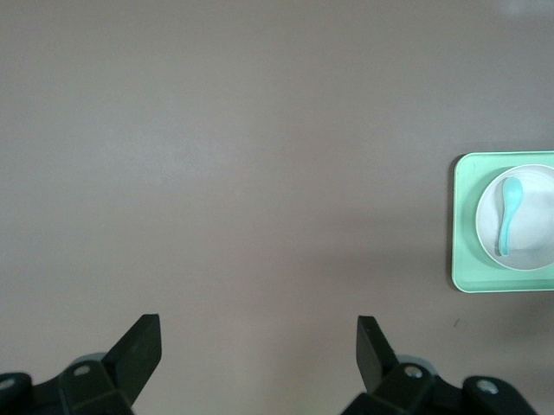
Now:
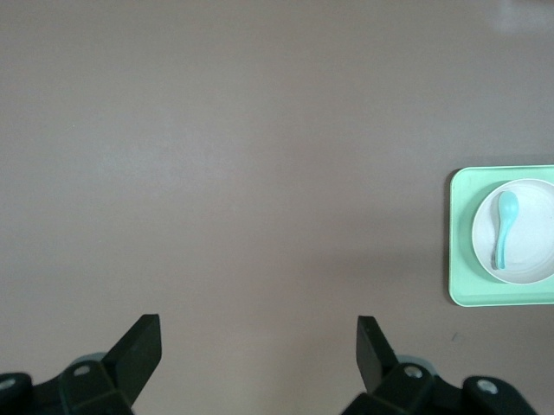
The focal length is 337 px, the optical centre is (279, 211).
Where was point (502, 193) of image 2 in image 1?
[506, 179]
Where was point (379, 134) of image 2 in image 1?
[383, 119]
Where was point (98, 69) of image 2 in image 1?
[99, 53]
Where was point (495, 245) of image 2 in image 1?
[499, 231]
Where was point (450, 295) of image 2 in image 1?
[453, 281]
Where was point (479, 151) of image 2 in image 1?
[483, 137]
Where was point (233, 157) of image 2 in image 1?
[236, 143]
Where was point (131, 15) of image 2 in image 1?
out of view
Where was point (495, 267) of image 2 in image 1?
[498, 253]
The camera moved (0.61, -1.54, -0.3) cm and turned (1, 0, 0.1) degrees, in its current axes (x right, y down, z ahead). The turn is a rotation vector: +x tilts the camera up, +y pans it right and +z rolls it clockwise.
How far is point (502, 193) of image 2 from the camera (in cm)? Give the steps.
Same point in image 1: (506, 179)
Lens distortion: small
Corrected for the turn = (506, 179) rotated by (-1, 0, -0.1) degrees = (506, 185)
Disparity in y = 185 - 193 = -8 px, too small to triangulate
Depth: about 61.5 cm
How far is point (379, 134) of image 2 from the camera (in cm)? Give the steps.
Same point in image 1: (383, 119)
Lens distortion: small
Corrected for the turn = (383, 119) rotated by (-1, 0, -0.1) degrees = (382, 125)
Disparity in y = 125 - 134 = -9 px, too small to triangulate
Depth: about 62.2 cm
